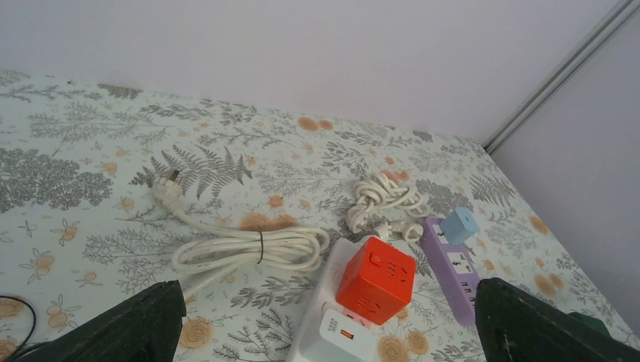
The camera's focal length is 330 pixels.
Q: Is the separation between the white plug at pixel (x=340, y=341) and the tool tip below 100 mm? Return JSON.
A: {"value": false}
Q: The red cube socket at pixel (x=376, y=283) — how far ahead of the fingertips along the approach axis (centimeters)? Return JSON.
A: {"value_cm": 17.8}
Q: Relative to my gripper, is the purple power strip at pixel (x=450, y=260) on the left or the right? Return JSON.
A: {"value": "right"}
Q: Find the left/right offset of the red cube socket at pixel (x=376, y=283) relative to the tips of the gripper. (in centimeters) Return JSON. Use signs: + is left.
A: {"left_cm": -5.1}
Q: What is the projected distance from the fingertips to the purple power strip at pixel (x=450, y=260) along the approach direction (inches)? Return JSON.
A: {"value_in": 12.2}
